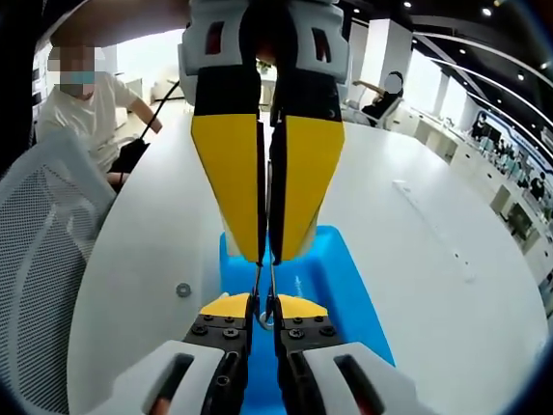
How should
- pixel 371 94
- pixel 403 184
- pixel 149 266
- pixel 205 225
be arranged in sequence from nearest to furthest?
pixel 149 266
pixel 205 225
pixel 403 184
pixel 371 94

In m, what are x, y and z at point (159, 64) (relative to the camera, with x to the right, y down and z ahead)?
(-2.318, -2.902, 2.862)

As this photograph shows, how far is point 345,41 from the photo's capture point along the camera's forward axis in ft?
0.22

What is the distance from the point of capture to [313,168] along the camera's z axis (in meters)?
0.06

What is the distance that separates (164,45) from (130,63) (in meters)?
0.81

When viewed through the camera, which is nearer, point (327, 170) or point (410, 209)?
point (327, 170)

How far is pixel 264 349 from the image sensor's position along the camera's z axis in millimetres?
150

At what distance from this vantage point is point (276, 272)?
21.6 centimetres

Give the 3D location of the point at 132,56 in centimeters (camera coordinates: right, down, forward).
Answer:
(-287.4, -307.8, 248.9)

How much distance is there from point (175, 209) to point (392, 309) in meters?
0.32

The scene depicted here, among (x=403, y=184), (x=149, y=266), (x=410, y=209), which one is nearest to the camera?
(x=149, y=266)

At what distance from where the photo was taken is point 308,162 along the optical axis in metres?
0.06

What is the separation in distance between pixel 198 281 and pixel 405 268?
27.3 centimetres

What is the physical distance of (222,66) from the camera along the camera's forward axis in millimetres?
58

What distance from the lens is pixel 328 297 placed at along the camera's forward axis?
0.20m

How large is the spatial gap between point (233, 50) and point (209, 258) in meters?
0.21

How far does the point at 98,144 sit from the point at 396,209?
38.48 inches

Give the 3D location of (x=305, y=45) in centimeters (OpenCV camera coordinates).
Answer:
(1.3, -6.5, 6.3)

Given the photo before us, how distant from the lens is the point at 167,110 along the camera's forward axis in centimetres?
296.4

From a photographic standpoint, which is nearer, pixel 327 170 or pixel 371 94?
pixel 327 170

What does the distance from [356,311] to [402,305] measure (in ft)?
0.32

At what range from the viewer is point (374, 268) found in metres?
0.24

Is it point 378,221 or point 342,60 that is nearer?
point 342,60
